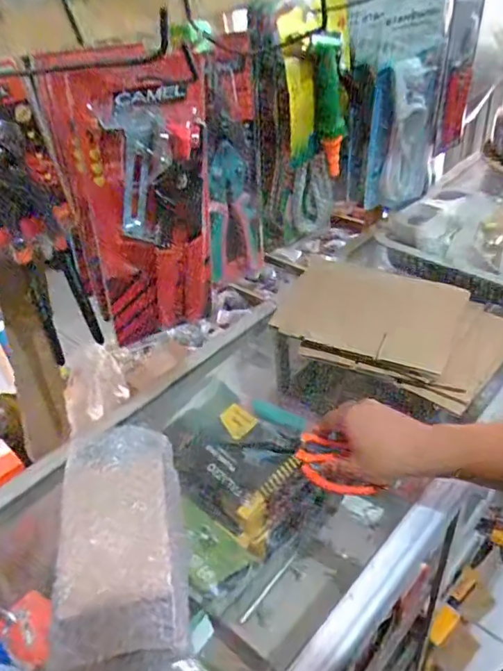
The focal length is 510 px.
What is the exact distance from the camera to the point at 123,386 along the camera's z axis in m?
0.824

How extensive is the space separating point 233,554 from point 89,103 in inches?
20.97

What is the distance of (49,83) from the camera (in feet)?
1.195

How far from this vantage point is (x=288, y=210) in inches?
28.35

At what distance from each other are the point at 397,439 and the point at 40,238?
37.1 cm

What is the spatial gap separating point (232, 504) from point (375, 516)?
0.639ft

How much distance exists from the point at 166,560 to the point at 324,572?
1.144 ft

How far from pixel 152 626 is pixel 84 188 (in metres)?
0.325

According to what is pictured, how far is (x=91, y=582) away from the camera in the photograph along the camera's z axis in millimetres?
372

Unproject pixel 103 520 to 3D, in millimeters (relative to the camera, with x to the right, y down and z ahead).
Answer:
(-118, 147, 410)

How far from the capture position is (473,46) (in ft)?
2.392

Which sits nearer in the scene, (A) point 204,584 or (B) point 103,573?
(B) point 103,573

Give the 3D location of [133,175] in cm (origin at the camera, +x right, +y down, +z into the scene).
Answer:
(-9.1, -12.4, 39.8)

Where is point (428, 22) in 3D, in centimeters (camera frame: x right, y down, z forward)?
(20.7, -36.6, 60.2)

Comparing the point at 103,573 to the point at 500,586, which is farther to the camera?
the point at 500,586

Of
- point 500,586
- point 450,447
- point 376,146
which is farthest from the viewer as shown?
point 500,586

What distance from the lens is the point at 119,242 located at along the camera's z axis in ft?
1.443

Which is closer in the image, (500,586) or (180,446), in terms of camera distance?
(180,446)

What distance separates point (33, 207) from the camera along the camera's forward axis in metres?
0.440

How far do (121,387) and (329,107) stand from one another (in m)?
0.508

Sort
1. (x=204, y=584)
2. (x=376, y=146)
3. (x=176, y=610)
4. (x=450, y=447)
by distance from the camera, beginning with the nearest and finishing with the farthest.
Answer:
(x=176, y=610) < (x=450, y=447) < (x=204, y=584) < (x=376, y=146)

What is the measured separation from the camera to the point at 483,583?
47.24 inches

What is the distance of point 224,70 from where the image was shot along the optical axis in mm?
545
